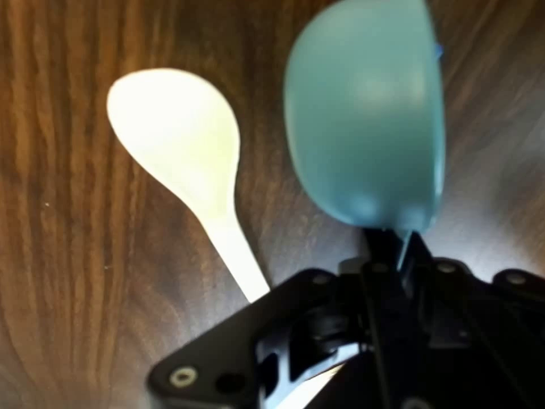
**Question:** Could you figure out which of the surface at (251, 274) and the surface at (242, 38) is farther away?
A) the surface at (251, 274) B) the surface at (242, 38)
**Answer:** A) the surface at (251, 274)

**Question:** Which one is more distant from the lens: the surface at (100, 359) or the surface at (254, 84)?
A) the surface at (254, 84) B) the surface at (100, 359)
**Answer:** B) the surface at (100, 359)

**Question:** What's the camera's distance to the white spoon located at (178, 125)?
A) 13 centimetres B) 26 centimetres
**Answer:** A) 13 centimetres

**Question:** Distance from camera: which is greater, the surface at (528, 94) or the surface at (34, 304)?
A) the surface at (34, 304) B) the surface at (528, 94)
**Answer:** A) the surface at (34, 304)

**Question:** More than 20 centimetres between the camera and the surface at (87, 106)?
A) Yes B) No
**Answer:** B) No

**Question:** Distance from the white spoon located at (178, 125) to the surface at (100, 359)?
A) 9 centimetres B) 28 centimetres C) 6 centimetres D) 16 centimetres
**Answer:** D) 16 centimetres

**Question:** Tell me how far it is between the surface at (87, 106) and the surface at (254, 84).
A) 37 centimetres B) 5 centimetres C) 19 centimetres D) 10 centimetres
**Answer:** B) 5 centimetres

